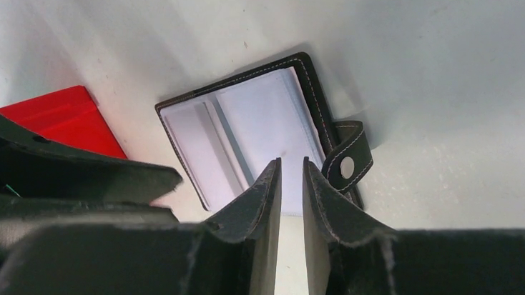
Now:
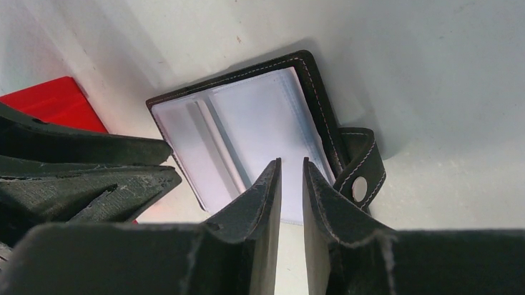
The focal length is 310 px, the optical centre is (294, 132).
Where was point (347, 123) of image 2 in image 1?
[340, 117]
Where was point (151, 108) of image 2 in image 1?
[159, 111]
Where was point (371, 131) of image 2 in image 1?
[361, 123]
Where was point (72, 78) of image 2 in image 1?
[84, 87]
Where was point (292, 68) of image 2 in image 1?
[292, 68]
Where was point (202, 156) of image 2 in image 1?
[207, 156]
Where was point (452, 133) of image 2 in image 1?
[433, 121]
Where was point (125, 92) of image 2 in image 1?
[135, 98]
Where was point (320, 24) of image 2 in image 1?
[317, 29]
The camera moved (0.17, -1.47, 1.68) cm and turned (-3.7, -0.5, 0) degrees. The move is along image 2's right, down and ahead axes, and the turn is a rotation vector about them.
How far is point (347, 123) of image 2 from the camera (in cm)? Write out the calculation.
Same point in image 1: (340, 117)
Lens distortion: small
Corrected for the turn = (340, 117) rotated by (3.7, 0.5, 0) degrees = (343, 97)
Parallax in y = 97 - 123 = -26 px
Pixels from centre = 97 - 132 = -35 px
Depth = (focal length * move down - pixels from centre * move ahead) / parallax = (310 * (-1.47) - (-35) * 1.68) / (-26) = (-455.7 - (-58.8)) / (-26) = -396.9 / (-26) = 15.3 cm
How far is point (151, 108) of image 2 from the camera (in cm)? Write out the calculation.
Same point in image 1: (159, 111)
Lens distortion: small
Corrected for the turn = (159, 111) rotated by (3.7, 0.5, 0) degrees = (161, 91)
Parallax in y = 91 - 108 = -17 px
Pixels from centre = 91 - 132 = -41 px
Depth = (focal length * move down - pixels from centre * move ahead) / parallax = (310 * (-1.47) - (-41) * 1.68) / (-17) = (-455.7 - (-68.88)) / (-17) = -386.82 / (-17) = 22.8 cm
